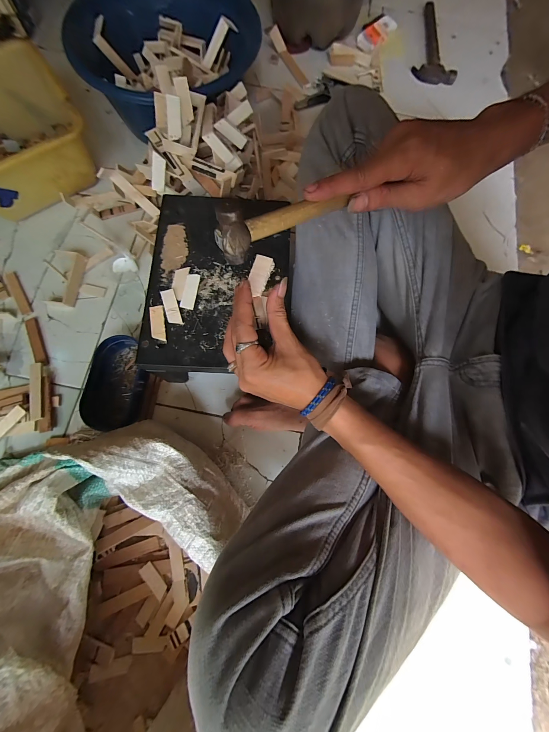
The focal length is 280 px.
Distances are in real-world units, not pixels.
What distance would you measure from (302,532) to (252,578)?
0.06 m

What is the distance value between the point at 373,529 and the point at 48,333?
1.981 ft

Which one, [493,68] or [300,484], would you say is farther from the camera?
[493,68]

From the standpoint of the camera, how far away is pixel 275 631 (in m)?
0.19

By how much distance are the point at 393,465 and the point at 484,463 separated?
149 millimetres

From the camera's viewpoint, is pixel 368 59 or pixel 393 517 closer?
pixel 393 517

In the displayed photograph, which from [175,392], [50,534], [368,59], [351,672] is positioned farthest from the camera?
[368,59]

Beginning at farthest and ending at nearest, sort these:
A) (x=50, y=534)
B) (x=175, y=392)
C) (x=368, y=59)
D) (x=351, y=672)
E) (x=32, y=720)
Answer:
(x=368, y=59), (x=175, y=392), (x=50, y=534), (x=32, y=720), (x=351, y=672)

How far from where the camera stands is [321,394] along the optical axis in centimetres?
27.9

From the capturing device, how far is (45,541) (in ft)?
1.11

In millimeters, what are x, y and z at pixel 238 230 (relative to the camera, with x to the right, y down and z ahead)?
(-29, -106, 217)

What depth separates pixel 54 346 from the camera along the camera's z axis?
19.72 inches

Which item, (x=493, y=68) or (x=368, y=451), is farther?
(x=493, y=68)

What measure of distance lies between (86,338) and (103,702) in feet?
1.77

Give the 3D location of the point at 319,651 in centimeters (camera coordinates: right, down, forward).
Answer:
(3.0, 19.0, 18.3)

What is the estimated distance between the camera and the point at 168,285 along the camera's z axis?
0.39m

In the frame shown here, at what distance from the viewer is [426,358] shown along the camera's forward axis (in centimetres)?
35.6

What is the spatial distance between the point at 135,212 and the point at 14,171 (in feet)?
0.60

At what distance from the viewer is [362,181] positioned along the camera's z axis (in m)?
0.23

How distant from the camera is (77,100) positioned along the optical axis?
2.142 ft

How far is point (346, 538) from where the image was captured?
247mm

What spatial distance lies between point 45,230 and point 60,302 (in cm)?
17.2

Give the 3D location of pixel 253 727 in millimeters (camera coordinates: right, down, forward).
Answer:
(-12, 208, 159)
